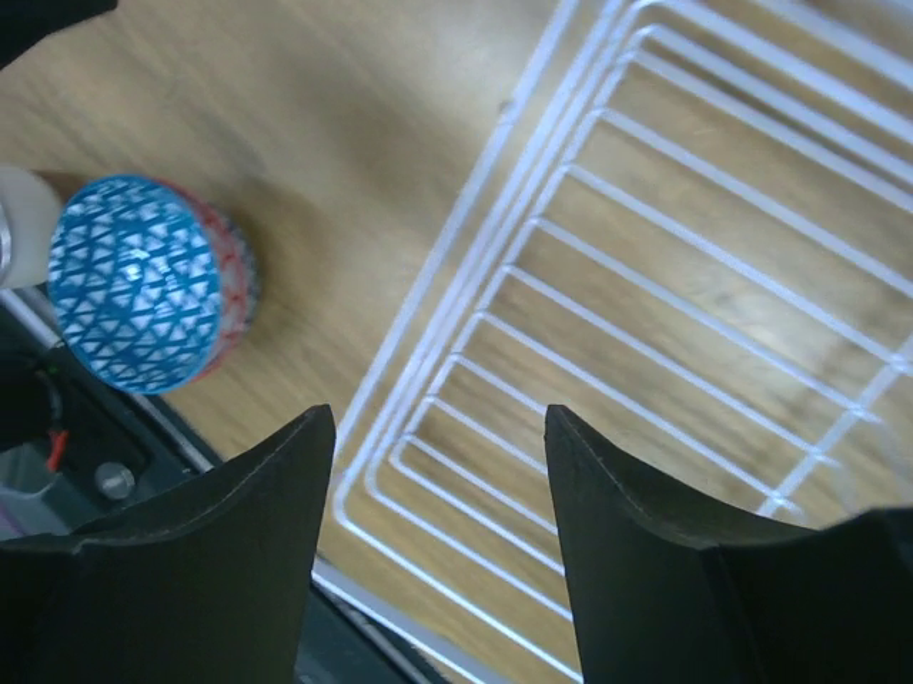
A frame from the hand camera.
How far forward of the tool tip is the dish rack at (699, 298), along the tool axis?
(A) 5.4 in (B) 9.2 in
(A) 5.4 in
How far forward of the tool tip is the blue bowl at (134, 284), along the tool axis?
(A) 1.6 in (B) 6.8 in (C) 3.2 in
(B) 6.8 in
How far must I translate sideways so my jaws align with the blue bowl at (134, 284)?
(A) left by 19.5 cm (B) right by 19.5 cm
(A) left by 19.5 cm
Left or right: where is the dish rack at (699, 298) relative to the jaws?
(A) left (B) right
(B) right
